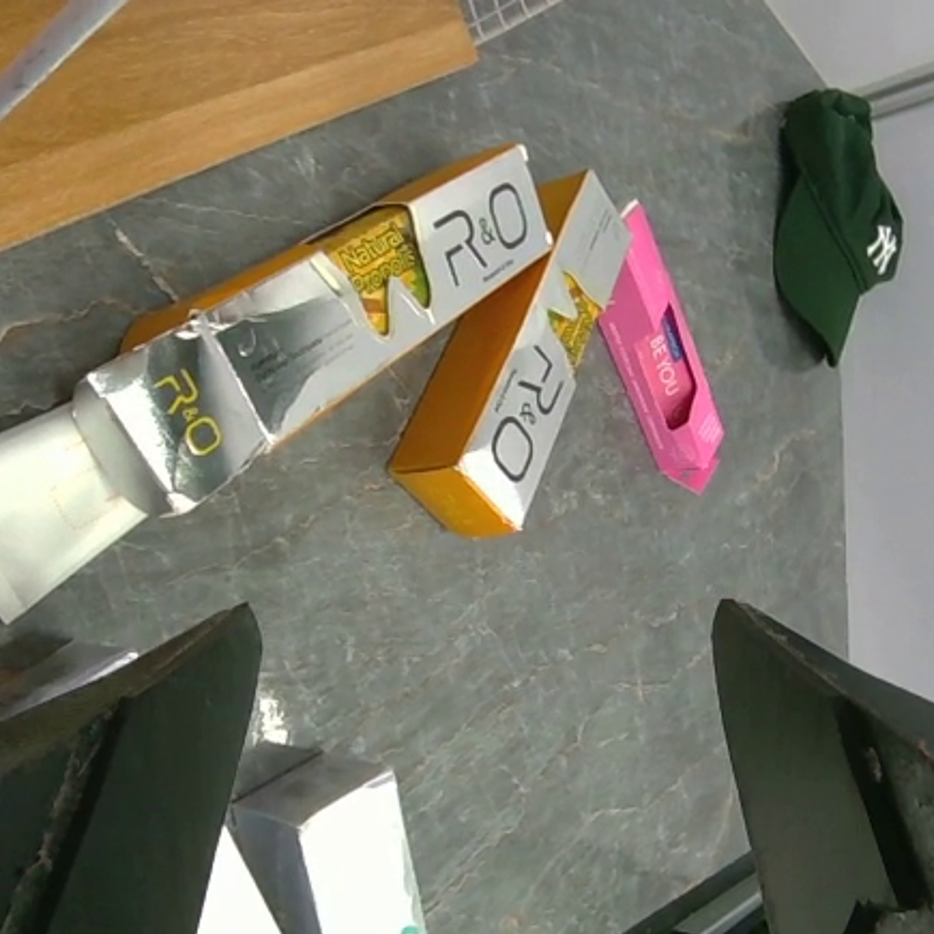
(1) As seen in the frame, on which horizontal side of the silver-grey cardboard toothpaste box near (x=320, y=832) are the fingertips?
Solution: right
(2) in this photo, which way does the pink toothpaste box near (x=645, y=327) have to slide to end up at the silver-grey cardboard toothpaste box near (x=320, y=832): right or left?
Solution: left
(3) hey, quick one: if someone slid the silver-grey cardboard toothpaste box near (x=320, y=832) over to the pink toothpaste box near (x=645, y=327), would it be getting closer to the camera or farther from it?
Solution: farther
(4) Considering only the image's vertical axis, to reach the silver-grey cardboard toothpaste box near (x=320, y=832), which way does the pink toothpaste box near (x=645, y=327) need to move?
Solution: down
